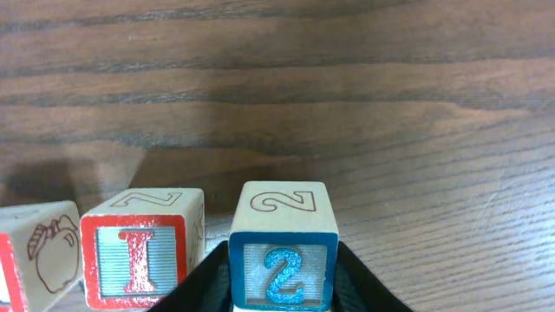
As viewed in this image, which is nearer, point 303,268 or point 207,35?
point 303,268

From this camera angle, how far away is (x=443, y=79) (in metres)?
0.114

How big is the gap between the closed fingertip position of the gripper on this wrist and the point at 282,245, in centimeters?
2.1

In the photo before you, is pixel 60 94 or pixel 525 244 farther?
pixel 525 244

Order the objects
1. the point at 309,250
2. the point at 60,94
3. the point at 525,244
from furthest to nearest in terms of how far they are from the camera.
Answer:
1. the point at 525,244
2. the point at 60,94
3. the point at 309,250

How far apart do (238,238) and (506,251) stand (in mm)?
128

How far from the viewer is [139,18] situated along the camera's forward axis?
0.334 ft

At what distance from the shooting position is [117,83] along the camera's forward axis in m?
0.104

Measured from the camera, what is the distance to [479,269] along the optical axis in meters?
0.128

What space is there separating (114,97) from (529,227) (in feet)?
0.607

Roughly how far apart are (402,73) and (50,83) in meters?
0.134

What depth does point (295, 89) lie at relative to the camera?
0.110 meters

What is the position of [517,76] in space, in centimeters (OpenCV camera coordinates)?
(10.0, -3.4, 11.7)

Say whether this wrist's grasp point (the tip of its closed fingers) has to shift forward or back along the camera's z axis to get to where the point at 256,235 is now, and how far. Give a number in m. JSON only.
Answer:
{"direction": "back", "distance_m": 0.019}

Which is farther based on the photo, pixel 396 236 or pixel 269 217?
pixel 396 236

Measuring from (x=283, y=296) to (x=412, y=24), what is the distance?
0.360ft

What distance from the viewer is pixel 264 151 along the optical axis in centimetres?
11.2

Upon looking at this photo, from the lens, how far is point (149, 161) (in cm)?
10.9

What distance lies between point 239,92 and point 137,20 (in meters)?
0.045

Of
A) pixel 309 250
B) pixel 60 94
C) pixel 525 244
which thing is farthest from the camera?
pixel 525 244

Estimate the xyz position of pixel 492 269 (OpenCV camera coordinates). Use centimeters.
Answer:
(9.9, 5.2, 12.8)

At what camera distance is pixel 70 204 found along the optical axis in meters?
0.107

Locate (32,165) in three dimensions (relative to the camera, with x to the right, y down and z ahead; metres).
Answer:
(-0.094, 0.004, 0.105)

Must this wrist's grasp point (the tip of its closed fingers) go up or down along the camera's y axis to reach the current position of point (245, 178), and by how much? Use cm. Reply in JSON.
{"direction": "up", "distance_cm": 2.5}

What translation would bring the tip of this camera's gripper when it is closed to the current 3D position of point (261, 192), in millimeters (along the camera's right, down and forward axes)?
(-5, -21, 1)

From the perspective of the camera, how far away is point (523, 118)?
0.119 metres

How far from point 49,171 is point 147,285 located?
6.2cm
